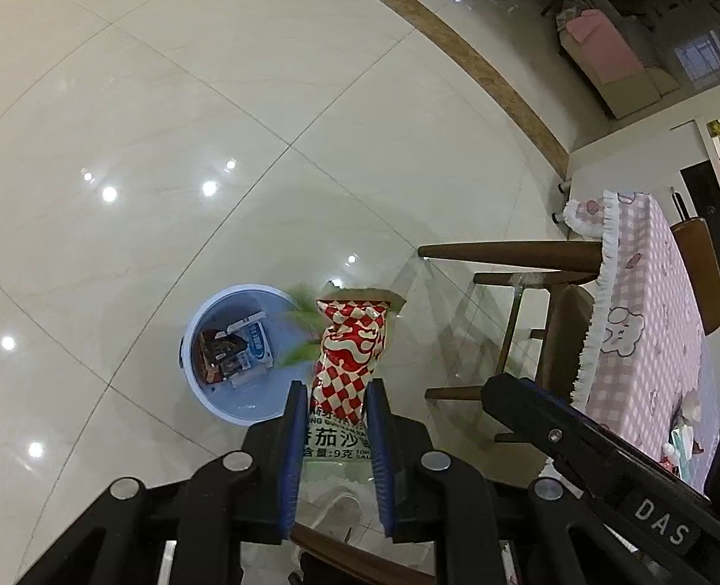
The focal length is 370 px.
The red-and-white checkered sauce packet at (350,343) vs the white fringe at (602,310), which is nearer the lens?
the red-and-white checkered sauce packet
How much further away from here is point (601,129) than the pale blue bin at (226,412)?
65 inches
Find the distance between point (404,241) and the camera.
44 inches
Depth-wise, which is further back, point (616,91) or point (536,399)?
point (616,91)
Depth of point (428,404) from the viewer?
42 inches
distance from camera to point (273,275)?
36 inches
camera to point (563,134) distance pls
72 inches
